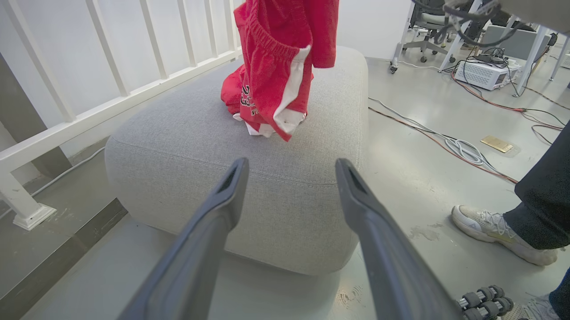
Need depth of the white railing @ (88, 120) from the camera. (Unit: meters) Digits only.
0.608
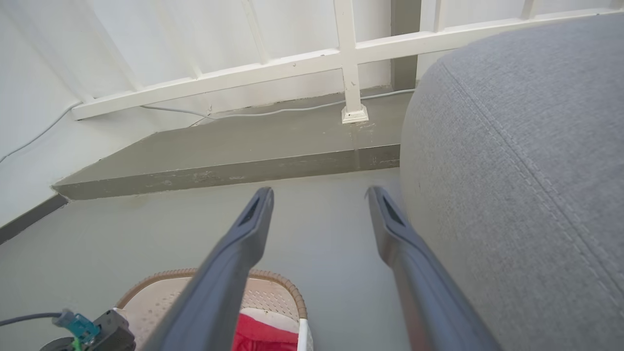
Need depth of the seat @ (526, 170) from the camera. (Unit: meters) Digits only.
0.144
